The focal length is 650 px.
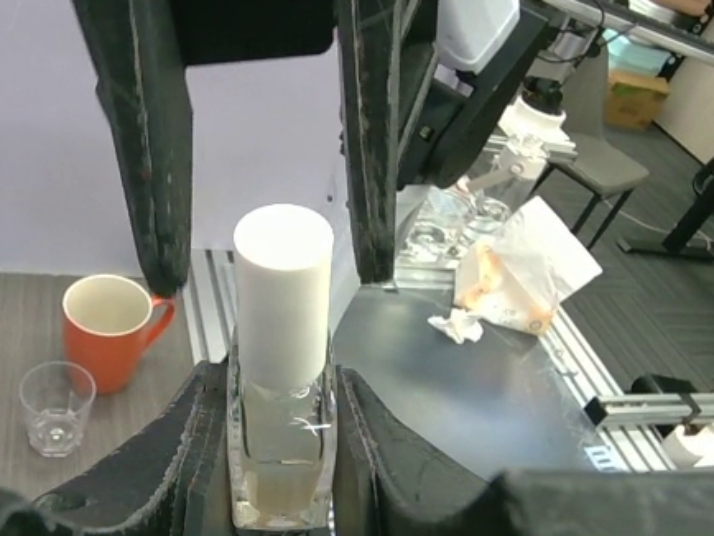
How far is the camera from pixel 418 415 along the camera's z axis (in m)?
0.761

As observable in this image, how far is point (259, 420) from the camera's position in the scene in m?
0.115

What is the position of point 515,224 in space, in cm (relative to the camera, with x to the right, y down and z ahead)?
(21.3, -5.8, 90.3)

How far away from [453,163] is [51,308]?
1.607ft

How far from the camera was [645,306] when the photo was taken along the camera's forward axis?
2.729m

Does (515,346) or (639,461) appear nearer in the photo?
(639,461)

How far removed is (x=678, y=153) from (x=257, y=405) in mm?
4700

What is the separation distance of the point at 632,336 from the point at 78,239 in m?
2.248

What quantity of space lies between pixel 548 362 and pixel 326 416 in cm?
85.4

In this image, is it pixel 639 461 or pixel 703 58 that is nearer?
pixel 639 461

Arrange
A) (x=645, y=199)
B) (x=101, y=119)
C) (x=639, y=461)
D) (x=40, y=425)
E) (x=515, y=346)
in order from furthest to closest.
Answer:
1. (x=645, y=199)
2. (x=515, y=346)
3. (x=639, y=461)
4. (x=101, y=119)
5. (x=40, y=425)

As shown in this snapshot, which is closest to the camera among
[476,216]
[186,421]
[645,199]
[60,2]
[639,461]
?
[186,421]

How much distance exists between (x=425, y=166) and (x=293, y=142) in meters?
0.372

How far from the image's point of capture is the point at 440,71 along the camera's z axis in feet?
1.470

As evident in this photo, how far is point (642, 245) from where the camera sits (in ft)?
10.162

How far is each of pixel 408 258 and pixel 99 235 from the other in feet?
1.458

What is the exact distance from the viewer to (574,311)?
8.269 ft

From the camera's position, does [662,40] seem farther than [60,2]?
Yes

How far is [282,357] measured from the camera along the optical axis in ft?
0.351

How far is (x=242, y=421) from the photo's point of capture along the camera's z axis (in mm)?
115

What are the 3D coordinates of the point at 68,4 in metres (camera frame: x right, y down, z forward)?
(-0.275, -0.252, 0.599)

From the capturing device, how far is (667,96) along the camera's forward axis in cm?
433.4

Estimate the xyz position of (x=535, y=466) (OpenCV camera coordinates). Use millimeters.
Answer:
(206, 231, 762)
